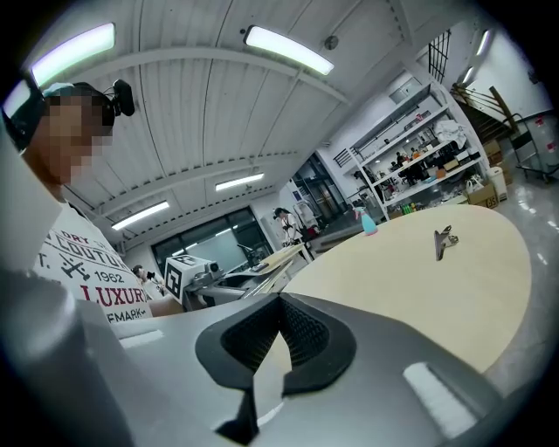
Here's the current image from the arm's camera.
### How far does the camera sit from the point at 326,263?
72.8 centimeters

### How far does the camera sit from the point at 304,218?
470.4 centimeters

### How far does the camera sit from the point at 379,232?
66.6 centimeters

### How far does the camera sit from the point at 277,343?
31.2 centimeters

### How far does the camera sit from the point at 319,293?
46.8 centimeters

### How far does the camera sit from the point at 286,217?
290.7 centimeters

